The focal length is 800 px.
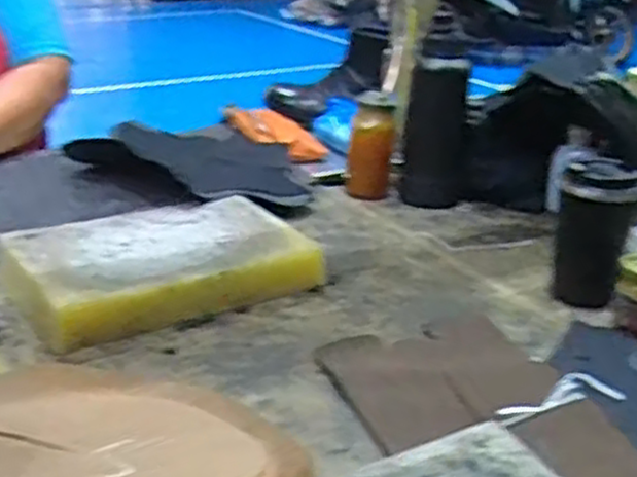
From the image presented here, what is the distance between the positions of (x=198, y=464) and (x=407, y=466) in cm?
15.6

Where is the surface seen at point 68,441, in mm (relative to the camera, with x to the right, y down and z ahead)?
(-172, 140, 556)

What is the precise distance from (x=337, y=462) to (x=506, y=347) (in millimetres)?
215

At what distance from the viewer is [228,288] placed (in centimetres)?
86.0

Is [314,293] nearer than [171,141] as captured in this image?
Yes

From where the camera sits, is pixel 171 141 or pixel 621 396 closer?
pixel 621 396

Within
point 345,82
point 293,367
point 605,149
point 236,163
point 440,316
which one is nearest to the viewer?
point 293,367

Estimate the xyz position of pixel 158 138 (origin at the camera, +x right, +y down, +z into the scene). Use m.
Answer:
(-0.241, -0.152, 1.216)

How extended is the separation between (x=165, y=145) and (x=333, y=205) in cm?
28.7

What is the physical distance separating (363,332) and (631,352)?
253 mm

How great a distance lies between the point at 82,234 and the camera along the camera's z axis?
0.91 meters

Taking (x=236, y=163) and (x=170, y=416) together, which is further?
(x=236, y=163)

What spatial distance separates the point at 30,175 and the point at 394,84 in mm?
524

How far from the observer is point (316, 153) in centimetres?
125.2

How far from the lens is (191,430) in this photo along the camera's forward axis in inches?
22.47

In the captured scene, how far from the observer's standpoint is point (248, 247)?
89.0 centimetres

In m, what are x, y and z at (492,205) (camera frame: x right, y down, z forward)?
(0.251, -0.048, 1.141)

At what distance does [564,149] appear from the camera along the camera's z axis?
1.06 meters

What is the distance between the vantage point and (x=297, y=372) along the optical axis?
0.72 meters

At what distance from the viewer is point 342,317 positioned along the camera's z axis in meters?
0.82

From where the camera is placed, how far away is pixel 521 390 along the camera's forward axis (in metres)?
0.67

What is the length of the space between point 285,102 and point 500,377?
0.83 metres

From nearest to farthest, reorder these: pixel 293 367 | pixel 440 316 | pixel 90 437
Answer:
pixel 90 437 < pixel 293 367 < pixel 440 316
